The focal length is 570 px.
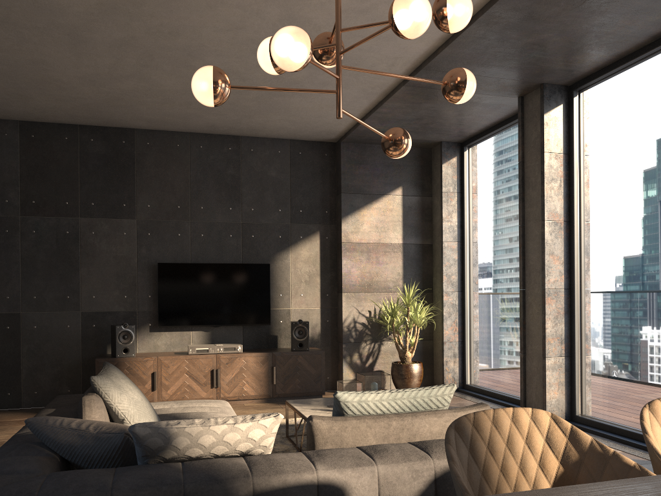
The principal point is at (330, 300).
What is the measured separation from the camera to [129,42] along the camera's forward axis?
424 centimetres

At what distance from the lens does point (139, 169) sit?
637 cm

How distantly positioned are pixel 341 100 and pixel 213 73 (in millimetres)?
639

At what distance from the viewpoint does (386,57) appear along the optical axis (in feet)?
14.9

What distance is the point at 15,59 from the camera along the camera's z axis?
451 cm

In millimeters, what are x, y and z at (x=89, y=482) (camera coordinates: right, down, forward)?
(-733, 552, 1732)

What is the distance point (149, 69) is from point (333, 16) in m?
1.75

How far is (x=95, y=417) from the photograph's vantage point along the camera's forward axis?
2.70 meters

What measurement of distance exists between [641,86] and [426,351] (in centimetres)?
378

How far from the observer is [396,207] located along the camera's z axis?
7022 mm

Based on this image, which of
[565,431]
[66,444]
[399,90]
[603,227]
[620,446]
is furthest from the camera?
[399,90]

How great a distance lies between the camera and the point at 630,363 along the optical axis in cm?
447

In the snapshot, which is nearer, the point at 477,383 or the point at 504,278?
the point at 504,278

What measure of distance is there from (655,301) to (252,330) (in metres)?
4.18

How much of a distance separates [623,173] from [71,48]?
4386mm

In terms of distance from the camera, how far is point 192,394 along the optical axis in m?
6.03

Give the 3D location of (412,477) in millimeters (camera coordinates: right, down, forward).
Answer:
(282, 606, 1951)

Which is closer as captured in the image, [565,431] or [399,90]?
[565,431]

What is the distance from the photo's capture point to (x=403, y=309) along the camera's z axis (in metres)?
6.83

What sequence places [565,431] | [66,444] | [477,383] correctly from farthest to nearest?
[477,383] → [66,444] → [565,431]

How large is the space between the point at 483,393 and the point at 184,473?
17.0 feet

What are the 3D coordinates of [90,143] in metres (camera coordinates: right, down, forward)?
(-2.62, -1.72, 6.23)

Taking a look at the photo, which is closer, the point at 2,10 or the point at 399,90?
the point at 2,10
